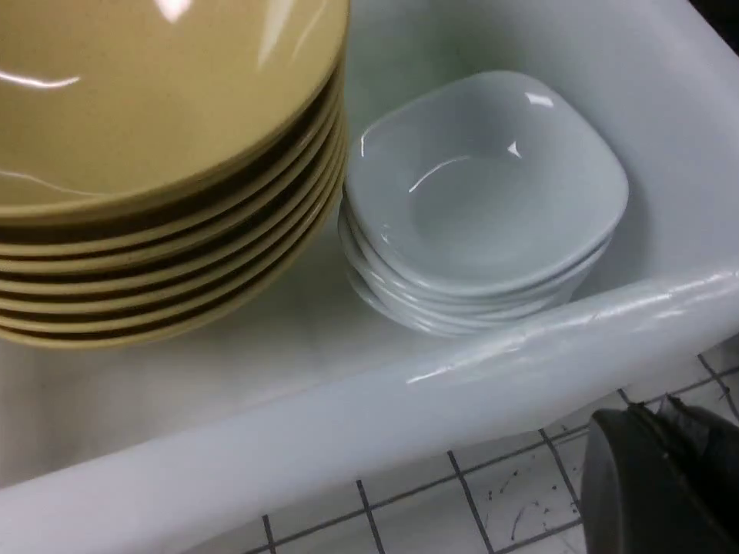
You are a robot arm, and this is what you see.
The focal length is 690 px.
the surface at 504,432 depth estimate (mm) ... 215
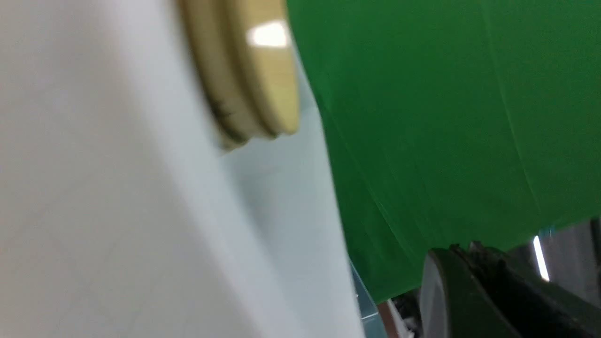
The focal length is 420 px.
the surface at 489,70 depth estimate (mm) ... 527
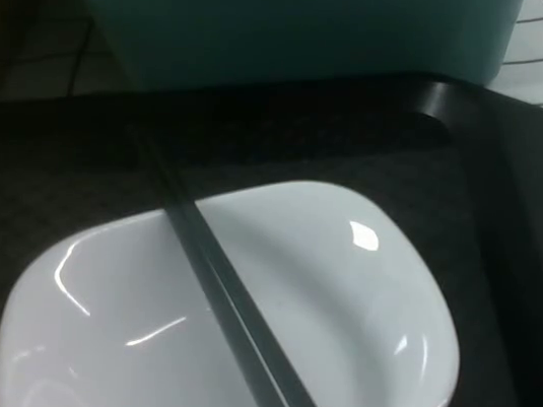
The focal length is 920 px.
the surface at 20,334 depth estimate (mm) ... 286
